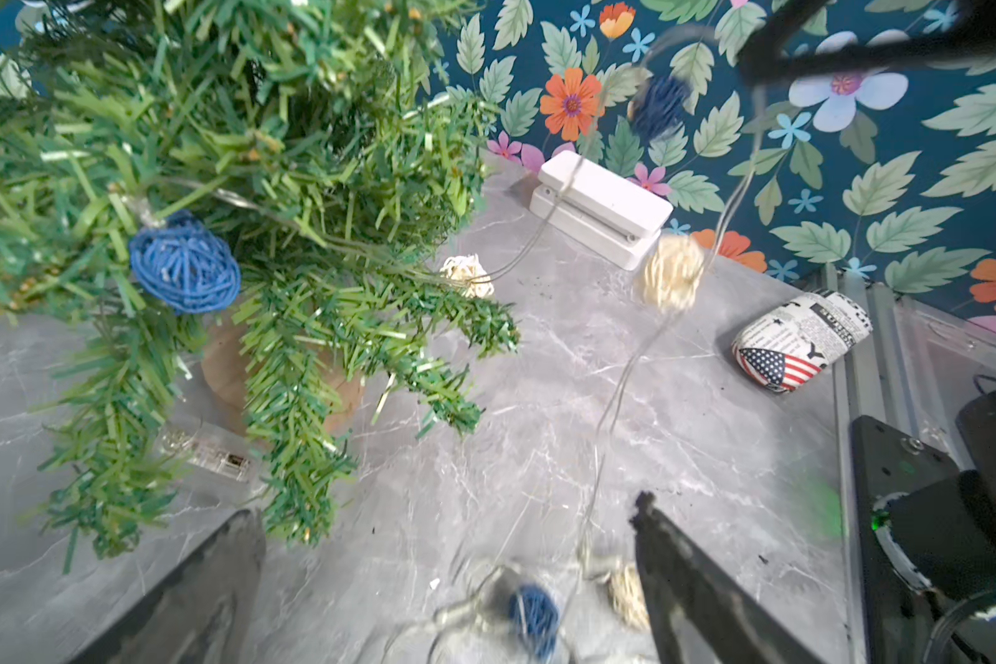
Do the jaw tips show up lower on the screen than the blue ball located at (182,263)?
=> Yes.
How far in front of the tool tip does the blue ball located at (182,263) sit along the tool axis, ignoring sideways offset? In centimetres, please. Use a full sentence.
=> Measured along the approach axis, the fingertips are short of the blue ball located at (182,263) by 4.7 cm.
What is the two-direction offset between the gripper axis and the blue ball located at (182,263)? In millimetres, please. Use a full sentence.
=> The alignment correction needed for the blue ball located at (182,263) in the end effector's frame is 77 mm to the left and 42 mm up.
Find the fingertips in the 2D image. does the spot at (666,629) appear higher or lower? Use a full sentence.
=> In the 2D image, the spot at (666,629) appears lower than the fingertips.
